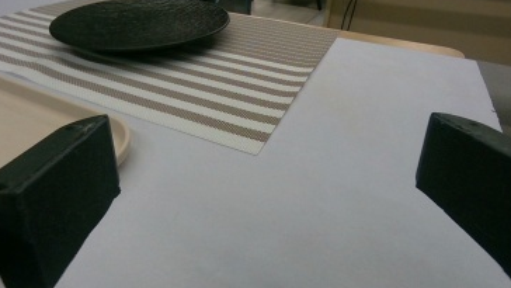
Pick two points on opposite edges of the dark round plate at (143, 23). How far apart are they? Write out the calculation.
Real span: about 20.1 cm
Edge pixels: (49, 30), (227, 18)
Apparent span = sqrt((227 - 49)^2 + (30 - 18)^2) = 178 px
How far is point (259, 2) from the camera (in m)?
3.334
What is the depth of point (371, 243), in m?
0.153
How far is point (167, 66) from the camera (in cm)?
31.6
